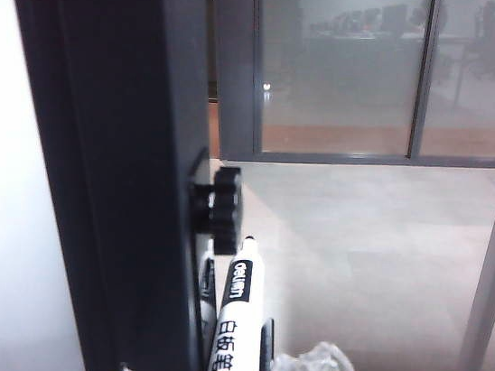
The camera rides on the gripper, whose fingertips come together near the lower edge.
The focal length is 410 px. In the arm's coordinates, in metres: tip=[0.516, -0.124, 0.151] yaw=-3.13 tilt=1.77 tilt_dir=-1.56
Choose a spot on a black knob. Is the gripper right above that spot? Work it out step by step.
Black knob: pixel (222, 210)
Spot straight below the gripper: (204, 368)
Offset right in the image: about 0.004 m
Offset up in the image: about 0.009 m
Image right, in the arm's axes = (cos(yaw), sin(yaw)) = (cos(-3.13), sin(-3.13)) = (-1.000, -0.012)
Image up, in the arm's axes = (-sin(yaw), cos(yaw)) = (0.012, -1.000)
Move = offset right * image right + offset up * image up = 0.004 * (-1.000, -0.012) + 0.009 * (0.012, -1.000) = (-0.004, -0.009) m
New position = tip + move = (0.516, -0.124) + (-0.004, -0.009) = (0.512, -0.133) m
Distance to move = sqrt((-0.004)^2 + (-0.009)^2) = 0.010 m
Lined up (within 0.02 m)? 0.010 < 0.02, so yes
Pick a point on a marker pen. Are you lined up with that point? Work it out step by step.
Marker pen: pixel (238, 341)
Spot straight below the gripper: (204, 368)
Offset right in the image: about 0.007 m
Offset up in the image: about 0.019 m
Image right, in the arm's axes = (cos(yaw), sin(yaw)) = (cos(-3.13), sin(-3.13)) = (-1.000, -0.012)
Image up, in the arm's axes = (-sin(yaw), cos(yaw)) = (0.012, -1.000)
Move = offset right * image right + offset up * image up = 0.007 * (-1.000, -0.012) + 0.019 * (0.012, -1.000) = (-0.007, -0.019) m
New position = tip + move = (0.516, -0.124) + (-0.007, -0.019) = (0.509, -0.143) m
Distance to move = sqrt((-0.007)^2 + (-0.019)^2) = 0.02025 m
Lined up (within 0.02 m)? 0.02025 >= 0.02, so no
